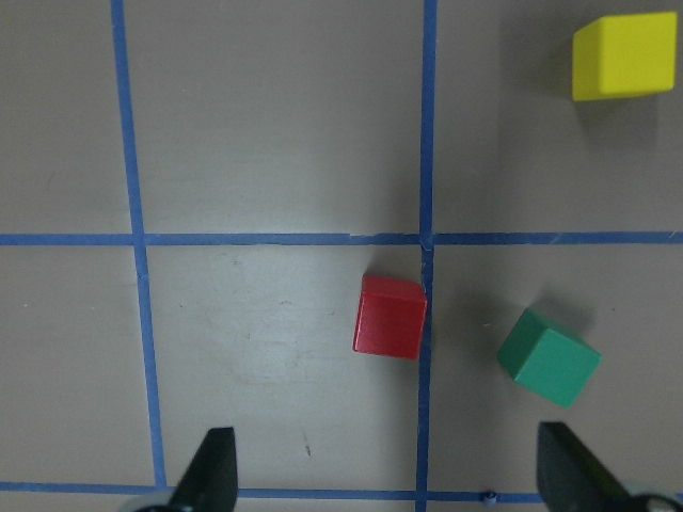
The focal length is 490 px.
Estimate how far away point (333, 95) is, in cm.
37.7
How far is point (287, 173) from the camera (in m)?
0.392
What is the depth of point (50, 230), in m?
0.409
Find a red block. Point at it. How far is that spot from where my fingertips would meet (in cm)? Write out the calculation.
Where the fingertips would meet: at (382, 434), depth ≈ 16.0 cm
Red block: at (392, 308), depth ≈ 36.4 cm
Forward = object depth - fingertip depth = 36.4 - 16.0 = 20.4 cm
Right of the fingertips ≈ 2.2 cm
Down from the fingertips ≈ -1.9 cm
Total distance = √(forward² + right² + down²) = √(20.4² + 2.2² + (-1.9)²) = 20.6 cm
